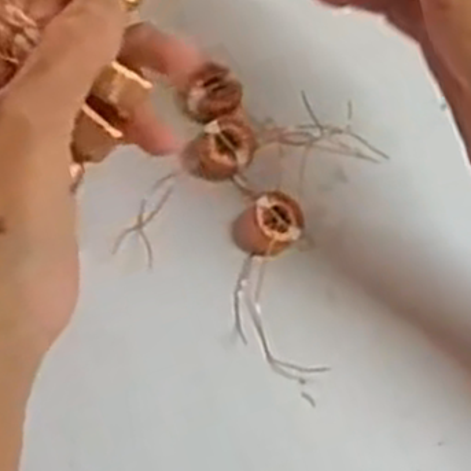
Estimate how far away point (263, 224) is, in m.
0.424
